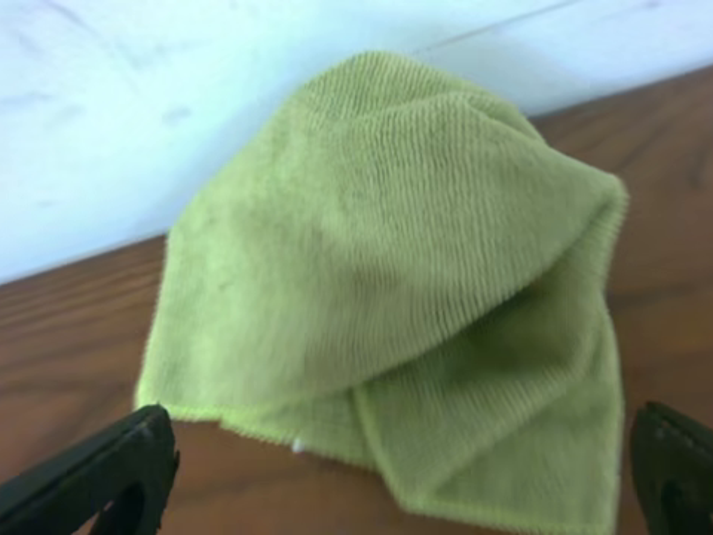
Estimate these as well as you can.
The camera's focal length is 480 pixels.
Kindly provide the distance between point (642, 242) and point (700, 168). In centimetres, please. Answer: 4.7 centimetres.
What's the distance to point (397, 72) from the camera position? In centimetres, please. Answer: 15.5 centimetres.
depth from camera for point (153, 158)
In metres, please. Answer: 0.206 metres.
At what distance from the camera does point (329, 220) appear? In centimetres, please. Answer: 15.5 centimetres.
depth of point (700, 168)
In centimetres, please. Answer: 19.2 centimetres.
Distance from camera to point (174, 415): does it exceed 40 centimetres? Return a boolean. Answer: False
